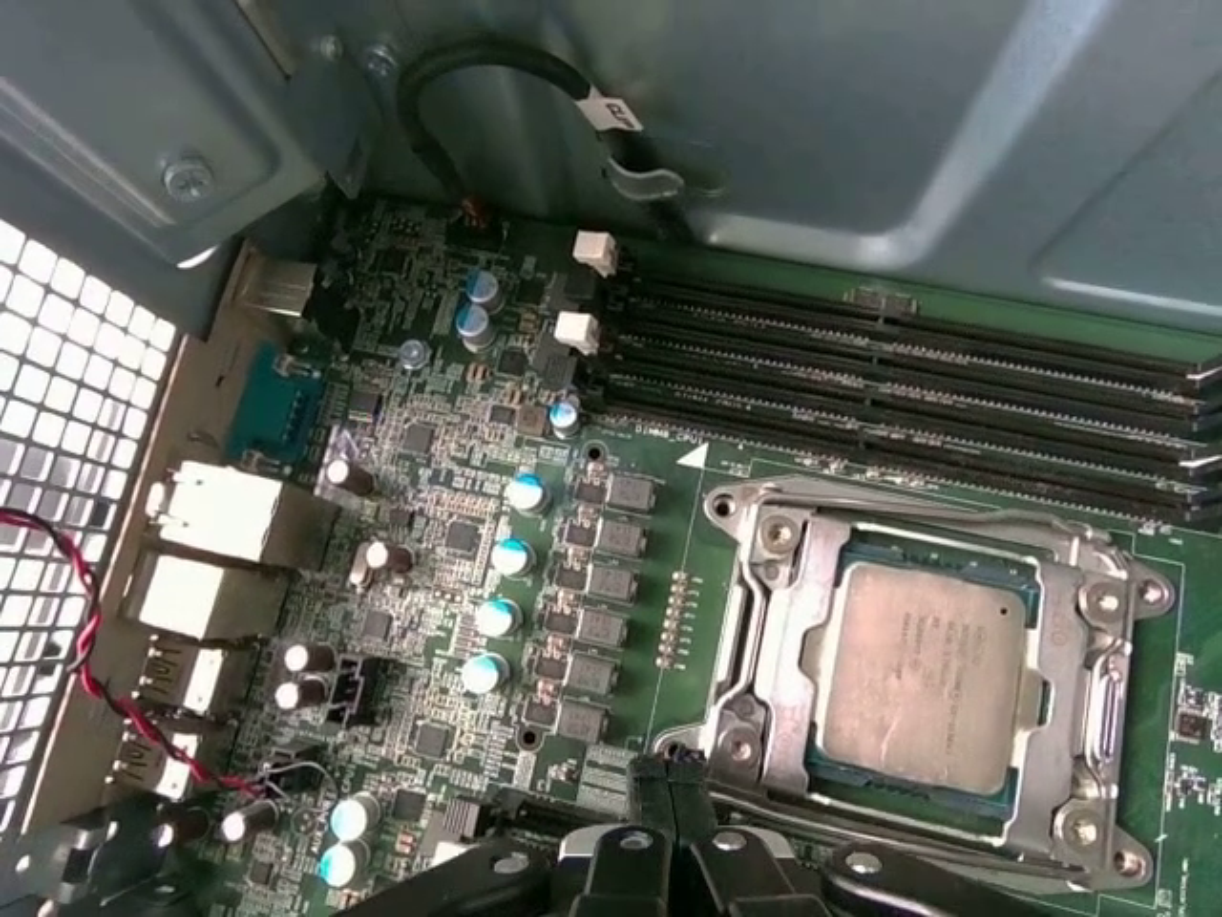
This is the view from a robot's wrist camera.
What does the cpu measure across, in cm?
3.9 centimeters
